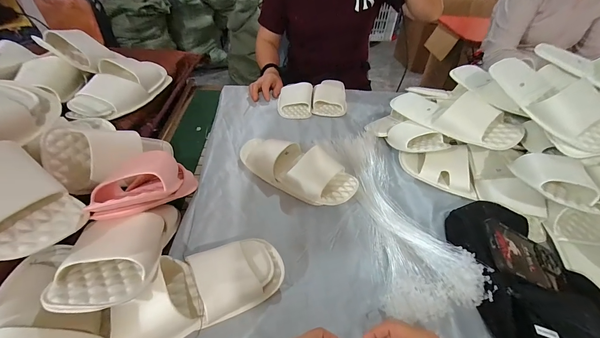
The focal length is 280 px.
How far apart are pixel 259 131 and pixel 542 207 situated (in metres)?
0.60

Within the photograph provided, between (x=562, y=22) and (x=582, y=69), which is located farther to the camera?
(x=562, y=22)

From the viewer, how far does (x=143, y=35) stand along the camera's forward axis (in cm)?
198.6

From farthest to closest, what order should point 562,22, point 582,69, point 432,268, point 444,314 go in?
point 562,22 → point 582,69 → point 432,268 → point 444,314

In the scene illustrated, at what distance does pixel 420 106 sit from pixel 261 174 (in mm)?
419

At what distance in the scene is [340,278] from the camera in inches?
16.56

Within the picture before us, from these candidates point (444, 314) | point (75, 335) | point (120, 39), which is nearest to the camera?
point (75, 335)

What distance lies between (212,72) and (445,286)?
2534 mm

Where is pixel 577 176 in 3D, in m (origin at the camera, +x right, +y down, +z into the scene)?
(0.452, 0.012, 0.448)

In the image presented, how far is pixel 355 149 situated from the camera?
63.6 centimetres

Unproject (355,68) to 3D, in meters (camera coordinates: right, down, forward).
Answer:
(0.215, -0.386, 1.063)

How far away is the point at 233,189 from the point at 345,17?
734mm

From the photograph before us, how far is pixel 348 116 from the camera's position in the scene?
2.543 feet

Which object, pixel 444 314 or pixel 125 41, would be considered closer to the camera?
pixel 444 314

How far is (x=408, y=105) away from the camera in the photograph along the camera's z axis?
679 millimetres

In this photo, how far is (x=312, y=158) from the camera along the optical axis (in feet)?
1.69

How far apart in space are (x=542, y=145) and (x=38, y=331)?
773mm

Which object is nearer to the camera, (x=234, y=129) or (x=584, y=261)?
(x=584, y=261)

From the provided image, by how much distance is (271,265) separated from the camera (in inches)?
15.56

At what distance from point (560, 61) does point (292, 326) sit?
726 mm

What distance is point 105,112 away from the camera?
50.9cm

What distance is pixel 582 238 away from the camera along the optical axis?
471 millimetres

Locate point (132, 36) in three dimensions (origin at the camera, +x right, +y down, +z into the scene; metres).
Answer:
(-1.176, -0.933, 1.938)
